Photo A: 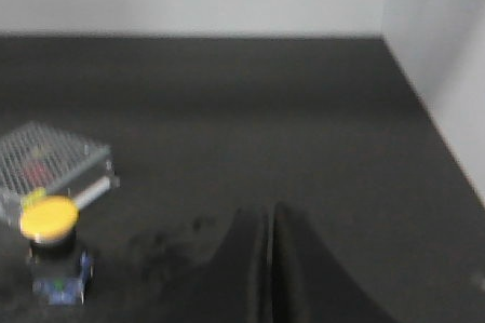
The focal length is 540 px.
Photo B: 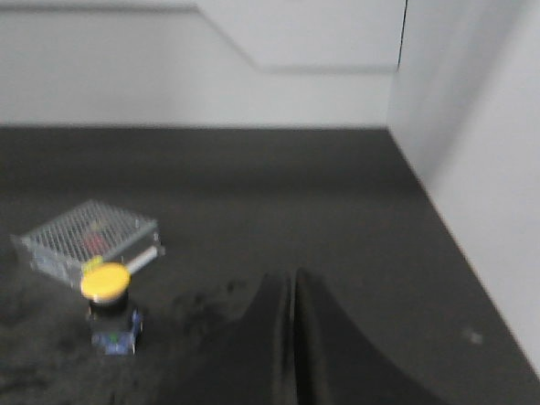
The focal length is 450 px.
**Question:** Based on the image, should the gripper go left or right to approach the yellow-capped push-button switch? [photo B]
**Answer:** left

